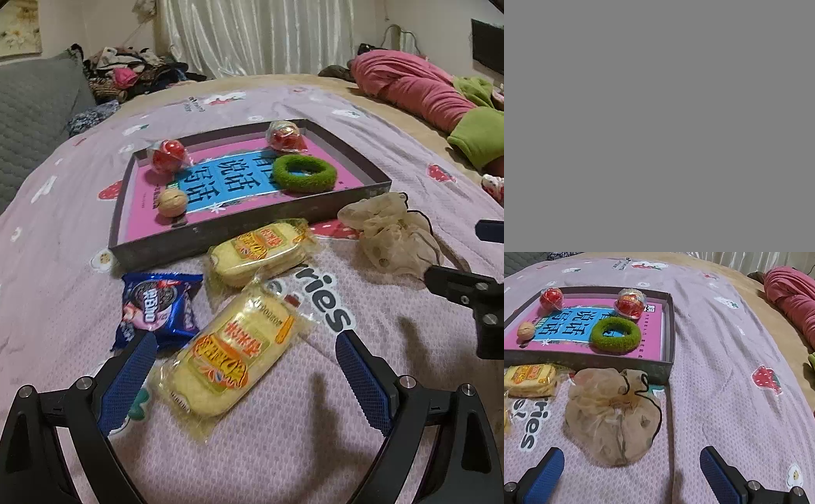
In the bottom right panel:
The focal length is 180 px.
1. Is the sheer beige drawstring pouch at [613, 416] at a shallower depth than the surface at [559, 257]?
Yes
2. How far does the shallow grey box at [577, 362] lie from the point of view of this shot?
~19.9 centimetres
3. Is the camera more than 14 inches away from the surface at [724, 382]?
No
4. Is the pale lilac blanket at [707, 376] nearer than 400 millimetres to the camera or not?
Yes
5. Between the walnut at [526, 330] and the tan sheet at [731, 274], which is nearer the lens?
The walnut
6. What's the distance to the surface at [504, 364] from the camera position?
~19.6 centimetres
